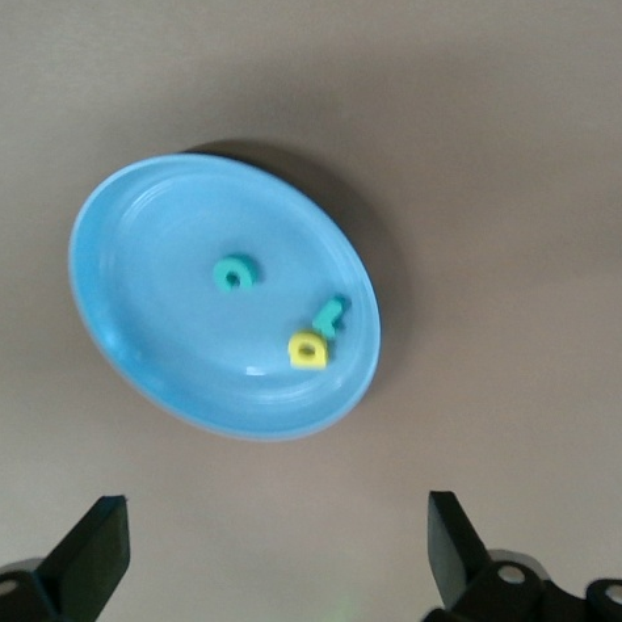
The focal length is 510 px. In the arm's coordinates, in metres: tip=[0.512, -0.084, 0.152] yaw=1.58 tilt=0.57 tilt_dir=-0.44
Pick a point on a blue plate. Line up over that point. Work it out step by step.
Blue plate: at (152, 255)
Spot straight below the gripper: (361, 284)
Error right in the picture ≈ -0.133 m
Error up in the picture ≈ -0.003 m
Picture right, in the arm's axes = (cos(yaw), sin(yaw)) = (cos(1.58), sin(1.58)) = (-0.009, 1.000)
Picture up, in the arm's axes = (-sin(yaw), cos(yaw)) = (-1.000, -0.009)
Move = error right × picture right + error up × picture up = -0.133 × (-0.009, 1.000) + (-0.003) × (-1.000, -0.009) = (0.004, -0.133) m
New position = tip + move = (0.512, -0.084) + (0.004, -0.133) = (0.516, -0.217) m
Distance to move = √(0.004² + (-0.133)²) = 0.133 m
Lined up before the move (within 0.02 m)? 0.133 ≥ 0.02, so no
